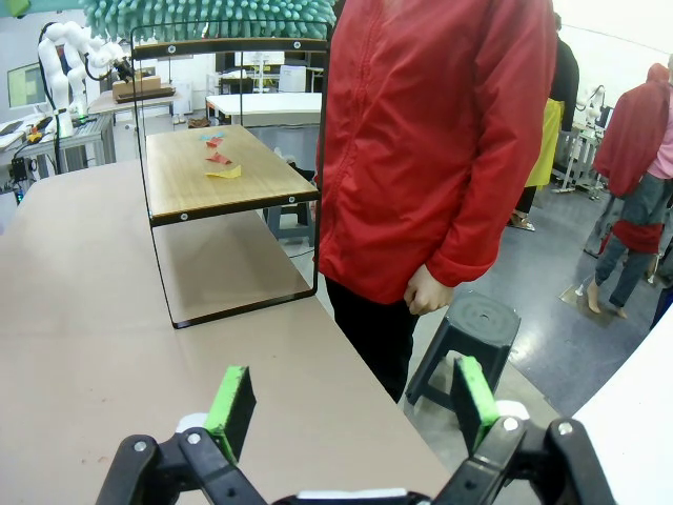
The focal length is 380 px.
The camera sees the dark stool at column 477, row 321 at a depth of 48 inches.
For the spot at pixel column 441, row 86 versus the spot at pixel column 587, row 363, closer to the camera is the spot at pixel column 441, row 86.
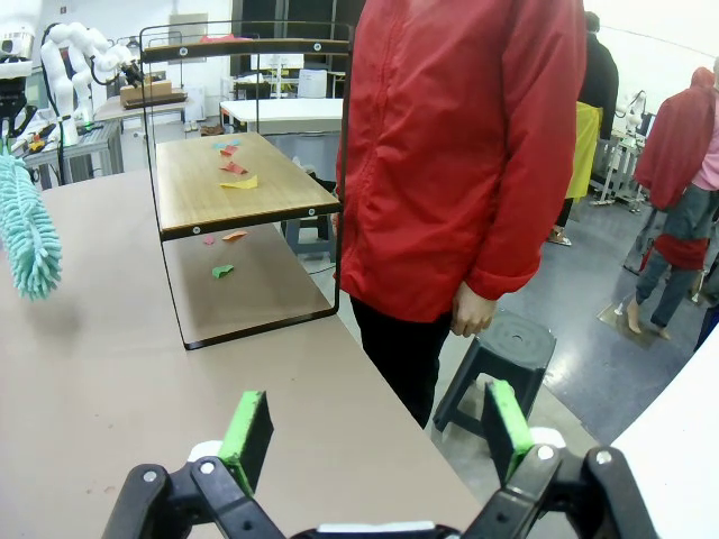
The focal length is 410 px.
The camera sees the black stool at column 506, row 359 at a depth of 45 inches.
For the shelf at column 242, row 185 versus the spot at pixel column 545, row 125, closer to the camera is the spot at pixel column 545, row 125.
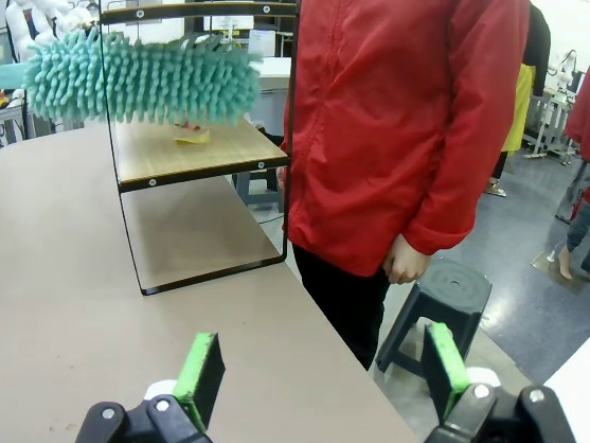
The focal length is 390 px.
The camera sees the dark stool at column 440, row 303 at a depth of 45 inches.
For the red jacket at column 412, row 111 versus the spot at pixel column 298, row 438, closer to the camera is the spot at pixel column 298, row 438.
